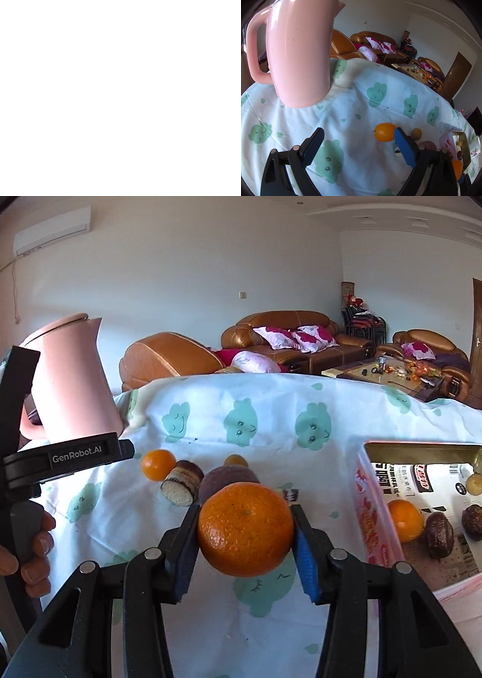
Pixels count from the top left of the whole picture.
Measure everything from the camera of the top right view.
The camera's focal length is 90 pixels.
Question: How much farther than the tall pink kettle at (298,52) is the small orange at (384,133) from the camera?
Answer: 0.044m

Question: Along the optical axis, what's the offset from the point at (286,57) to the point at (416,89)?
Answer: 0.121m

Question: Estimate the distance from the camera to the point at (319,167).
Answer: 0.098m

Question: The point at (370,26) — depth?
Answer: 2.006m

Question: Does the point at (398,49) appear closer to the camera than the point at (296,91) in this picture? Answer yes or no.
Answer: No

